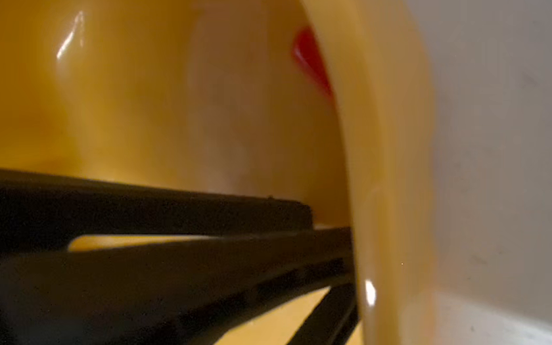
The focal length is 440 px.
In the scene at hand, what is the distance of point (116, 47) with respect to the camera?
15.5cm

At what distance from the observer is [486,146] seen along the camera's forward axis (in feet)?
0.33

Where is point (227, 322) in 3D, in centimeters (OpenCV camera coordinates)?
(-0.8, 2.7, 8.5)

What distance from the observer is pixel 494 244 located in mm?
103

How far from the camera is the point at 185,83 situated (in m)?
0.15

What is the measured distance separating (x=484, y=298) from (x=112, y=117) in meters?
0.13

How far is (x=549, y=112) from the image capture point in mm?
90

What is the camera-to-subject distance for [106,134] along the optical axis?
6.69 inches

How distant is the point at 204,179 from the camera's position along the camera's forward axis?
152 millimetres

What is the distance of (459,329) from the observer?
0.11 m

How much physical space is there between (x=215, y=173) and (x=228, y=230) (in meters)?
0.03

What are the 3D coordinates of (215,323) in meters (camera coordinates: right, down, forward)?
(-0.010, 0.026, 0.084)

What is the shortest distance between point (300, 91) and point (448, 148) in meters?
0.04

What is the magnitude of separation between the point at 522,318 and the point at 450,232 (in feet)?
0.09

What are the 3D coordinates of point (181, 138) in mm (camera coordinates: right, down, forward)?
(-28, -9, 153)

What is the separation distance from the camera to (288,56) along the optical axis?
0.402 feet

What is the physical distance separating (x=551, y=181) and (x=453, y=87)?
31 mm

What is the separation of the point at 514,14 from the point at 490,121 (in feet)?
0.07
